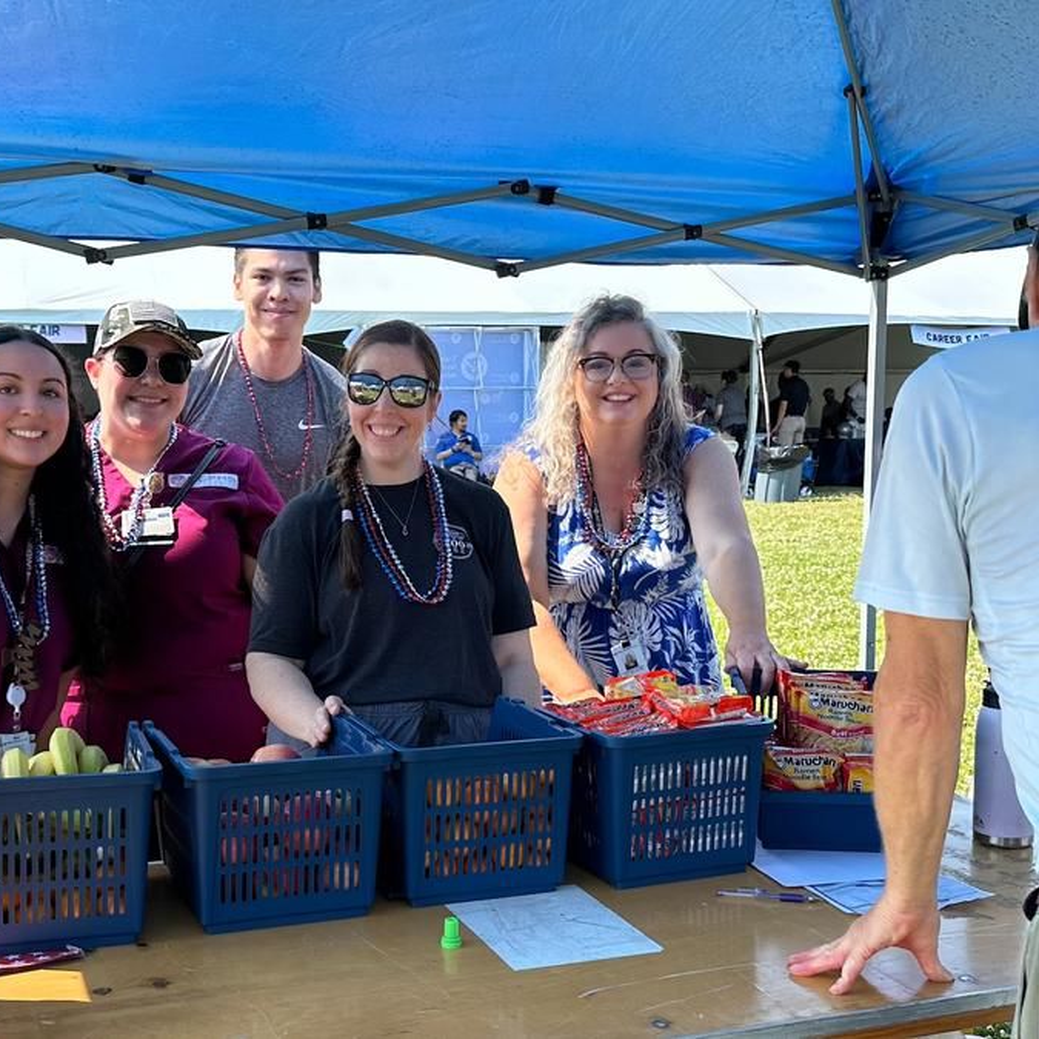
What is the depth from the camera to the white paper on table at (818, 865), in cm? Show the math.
Edges: (752, 865), (884, 871)
Physical span across the view ≈ 20.8 cm
Span in pixels = sqrt((884 - 752)^2 + (871 - 865)^2) = 132 px
Focal length ≈ 1460 px
Depth = focal length * physical span / span in pixels = 1460 * 20.8 / 132 = 230.1 cm
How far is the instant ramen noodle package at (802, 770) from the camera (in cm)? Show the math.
Edges: (762, 766), (839, 774)
Physical span across the view ≈ 12.7 cm
Span in pixels = sqrt((839 - 762)^2 + (774 - 766)^2) = 77 px
Depth = focal length * physical span / span in pixels = 1460 * 12.7 / 77 = 240.8 cm
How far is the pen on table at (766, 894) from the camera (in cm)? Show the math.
Edges: (716, 891), (816, 899)
Physical span across the view ≈ 14.8 cm
Span in pixels = sqrt((816 - 716)^2 + (899 - 891)^2) = 100 px
Depth = focal length * physical span / span in pixels = 1460 * 14.8 / 100 = 216.1 cm
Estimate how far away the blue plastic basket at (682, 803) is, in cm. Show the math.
Edges: (570, 803), (759, 803)
Physical span across the view ≈ 28.8 cm
Span in pixels = 759 - 570 = 189 px
Depth = focal length * physical span / span in pixels = 1460 * 28.8 / 189 = 222.5 cm
